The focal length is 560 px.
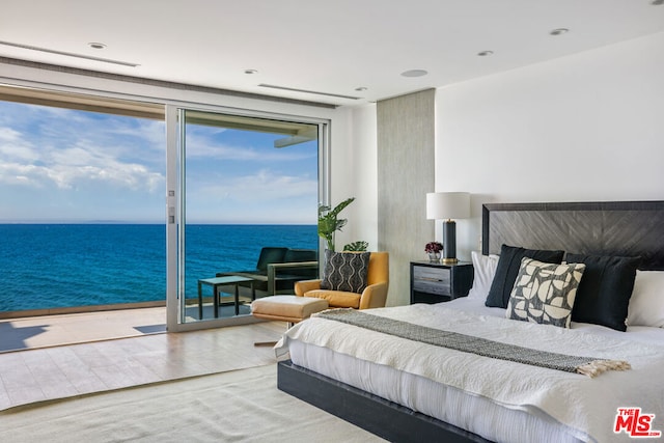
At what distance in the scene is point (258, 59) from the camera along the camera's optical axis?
15.3ft

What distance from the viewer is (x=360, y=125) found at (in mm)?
6652

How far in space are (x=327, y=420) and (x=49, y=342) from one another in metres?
3.56

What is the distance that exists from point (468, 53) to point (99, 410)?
3654mm

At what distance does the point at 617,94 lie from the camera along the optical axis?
4.18 m

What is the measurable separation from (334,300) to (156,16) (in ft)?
9.07

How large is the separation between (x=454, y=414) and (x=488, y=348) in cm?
40

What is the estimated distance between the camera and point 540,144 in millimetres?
4719

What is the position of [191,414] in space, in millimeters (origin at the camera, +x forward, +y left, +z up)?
(3215, 809, -1110)

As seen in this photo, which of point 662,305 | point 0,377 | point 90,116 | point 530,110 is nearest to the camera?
point 662,305

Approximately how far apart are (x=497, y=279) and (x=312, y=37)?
7.21ft

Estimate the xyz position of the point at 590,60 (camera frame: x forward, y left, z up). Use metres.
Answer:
(4.36, -2.02, 1.25)

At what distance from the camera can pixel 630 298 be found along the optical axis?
3391 mm

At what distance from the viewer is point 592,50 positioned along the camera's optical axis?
4.34 m

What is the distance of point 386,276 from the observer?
17.6 feet

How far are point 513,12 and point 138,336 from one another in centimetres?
430

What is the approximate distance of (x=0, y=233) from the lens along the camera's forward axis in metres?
10.2

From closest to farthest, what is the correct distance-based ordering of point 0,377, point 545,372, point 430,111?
1. point 545,372
2. point 0,377
3. point 430,111

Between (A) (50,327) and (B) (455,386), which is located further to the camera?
(A) (50,327)

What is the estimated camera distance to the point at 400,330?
10.1 ft

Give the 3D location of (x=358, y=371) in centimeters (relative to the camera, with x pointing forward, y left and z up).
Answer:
(297, -14, -80)

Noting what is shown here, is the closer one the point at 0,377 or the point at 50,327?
the point at 0,377

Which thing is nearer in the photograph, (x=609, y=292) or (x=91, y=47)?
(x=609, y=292)
